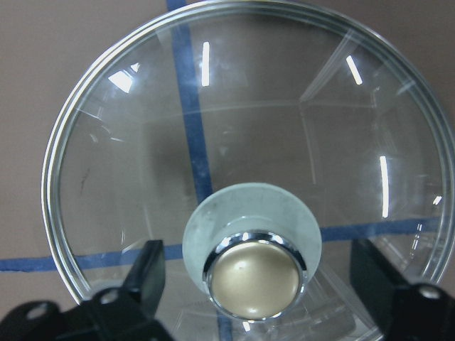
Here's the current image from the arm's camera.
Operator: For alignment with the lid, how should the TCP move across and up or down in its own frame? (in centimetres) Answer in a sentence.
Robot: Slide 1.7 centimetres to the left and 7.3 centimetres up.
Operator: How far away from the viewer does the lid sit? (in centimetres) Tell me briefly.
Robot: Roughly 18.2 centimetres from the viewpoint.
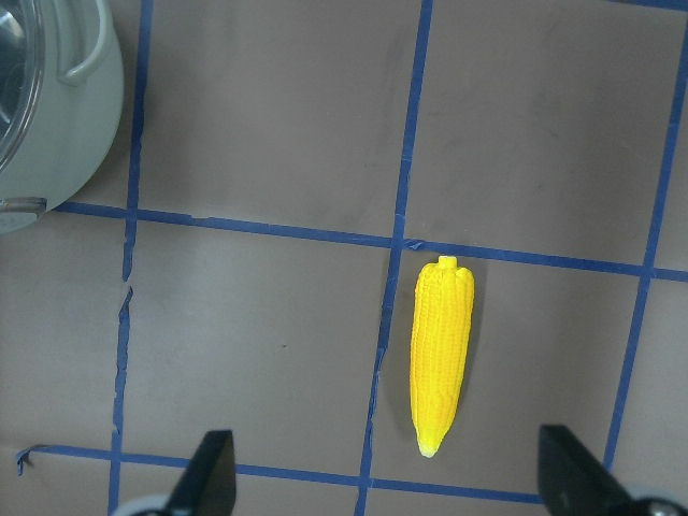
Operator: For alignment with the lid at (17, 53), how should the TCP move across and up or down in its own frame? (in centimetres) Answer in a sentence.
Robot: Slide 27.4 centimetres to the left and 19.6 centimetres up.
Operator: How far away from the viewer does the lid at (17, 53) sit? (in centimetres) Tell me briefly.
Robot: Roughly 39.3 centimetres from the viewpoint.
